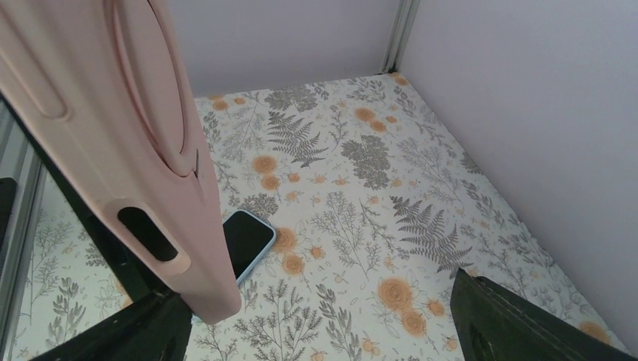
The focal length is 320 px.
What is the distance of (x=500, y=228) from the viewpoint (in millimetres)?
514

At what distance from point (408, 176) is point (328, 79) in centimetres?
35.3

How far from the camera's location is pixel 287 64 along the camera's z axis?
2.354 feet

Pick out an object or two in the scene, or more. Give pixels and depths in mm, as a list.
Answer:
- case [113, 143]: 62 mm

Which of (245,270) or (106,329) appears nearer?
(106,329)

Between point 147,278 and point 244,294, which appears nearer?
point 147,278

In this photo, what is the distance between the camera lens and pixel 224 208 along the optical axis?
0.488 metres

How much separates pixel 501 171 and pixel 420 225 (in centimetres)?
19.3

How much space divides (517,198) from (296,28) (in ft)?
1.728

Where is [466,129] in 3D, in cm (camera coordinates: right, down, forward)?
(28.4, -10.4, 62.3)

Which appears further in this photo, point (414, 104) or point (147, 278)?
point (414, 104)

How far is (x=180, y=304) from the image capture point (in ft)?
0.309

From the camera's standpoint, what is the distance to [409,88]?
2.393 ft

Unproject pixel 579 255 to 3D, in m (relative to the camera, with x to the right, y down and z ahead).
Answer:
(0.374, 0.104, 0.461)

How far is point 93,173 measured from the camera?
0.063 meters

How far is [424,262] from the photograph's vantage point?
46.5 centimetres

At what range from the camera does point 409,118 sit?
66.4cm

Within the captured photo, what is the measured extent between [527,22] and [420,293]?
418mm
